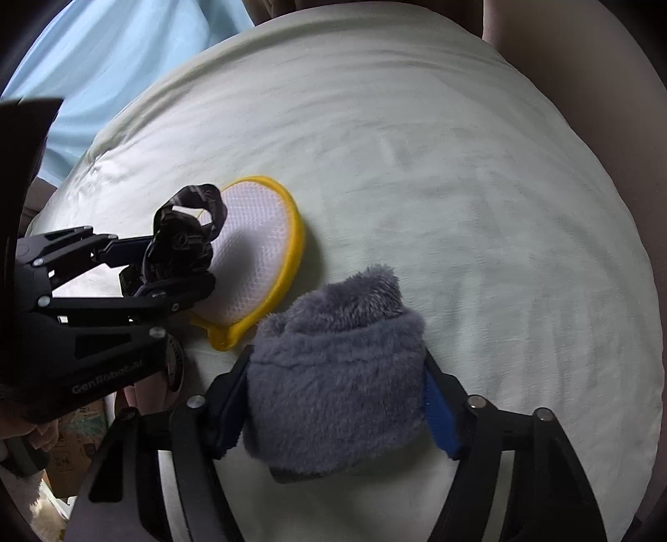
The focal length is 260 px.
Report the depth value at the folded grey fleece cloth. [cm]
Answer: approximately 8.7 cm
Is the spot at pixel <397, 331> more remote from the camera than the spot at pixel <302, 106>? (Y/N)
Answer: N
Measure the straight-line distance from the spot at pixel <354, 477> to the spot at pixel <333, 308>. [cm]
Answer: approximately 9.8 cm
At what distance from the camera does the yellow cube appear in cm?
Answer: I don't see any yellow cube in this image.
